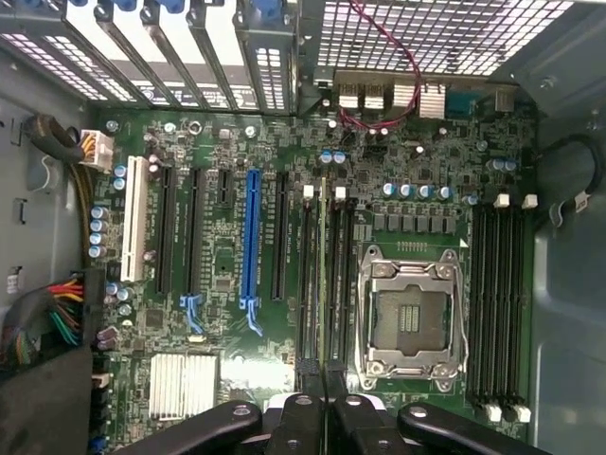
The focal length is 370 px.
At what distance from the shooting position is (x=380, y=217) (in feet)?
0.873

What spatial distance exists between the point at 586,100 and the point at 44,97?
0.310 metres

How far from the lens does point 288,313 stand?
0.267 meters

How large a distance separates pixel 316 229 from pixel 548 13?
17.3 cm

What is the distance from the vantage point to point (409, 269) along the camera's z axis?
10.47 inches

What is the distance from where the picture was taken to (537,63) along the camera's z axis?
0.676 feet

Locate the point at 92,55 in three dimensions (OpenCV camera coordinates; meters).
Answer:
(-0.110, -0.093, 0.193)

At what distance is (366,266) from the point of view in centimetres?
26.8

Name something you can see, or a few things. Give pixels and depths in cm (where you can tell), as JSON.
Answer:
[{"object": "CPU socket", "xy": [412, 318], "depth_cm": 26.6}, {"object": "ram", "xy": [324, 283]}]

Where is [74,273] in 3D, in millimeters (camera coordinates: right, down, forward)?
(-149, 27, 242)

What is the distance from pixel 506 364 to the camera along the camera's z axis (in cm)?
26.9

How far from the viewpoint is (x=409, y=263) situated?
26.7cm

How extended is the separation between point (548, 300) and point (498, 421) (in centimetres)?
9.0

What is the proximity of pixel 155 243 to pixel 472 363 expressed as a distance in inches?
9.54

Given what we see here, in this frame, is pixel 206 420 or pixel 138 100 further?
pixel 138 100

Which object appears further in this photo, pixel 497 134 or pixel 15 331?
pixel 497 134

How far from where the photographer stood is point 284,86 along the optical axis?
8.75 inches
